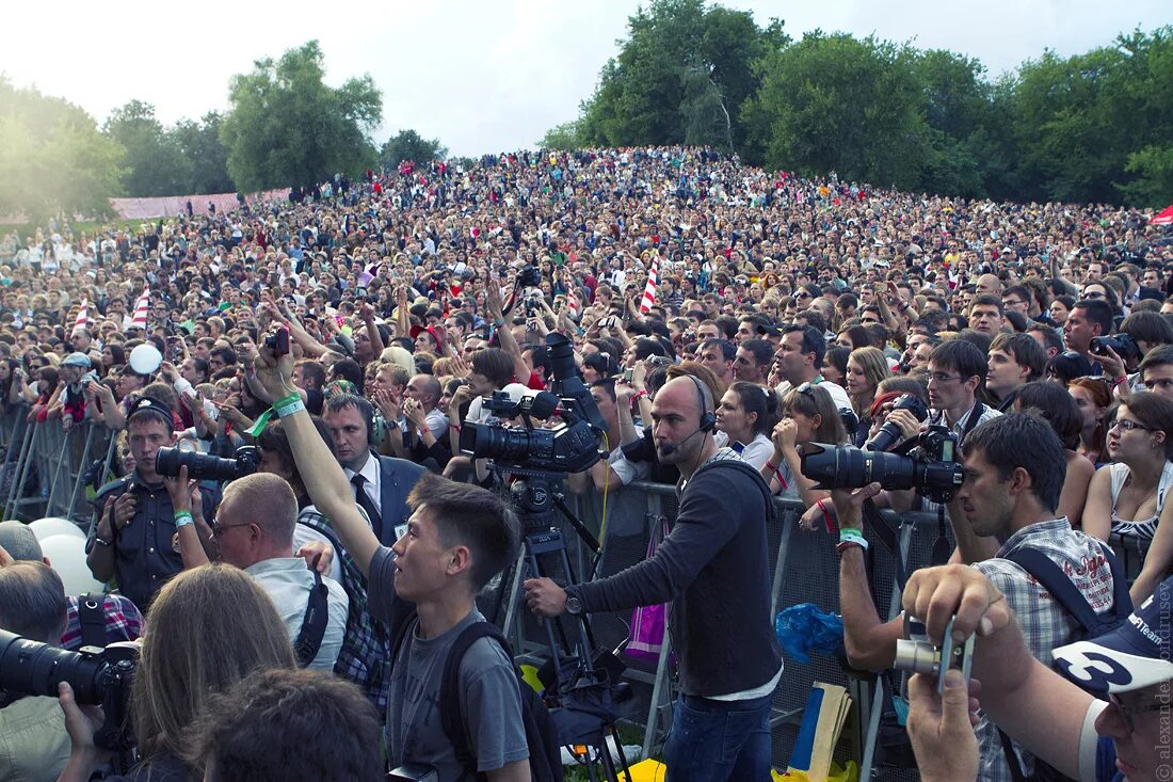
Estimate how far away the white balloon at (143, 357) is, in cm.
999.2
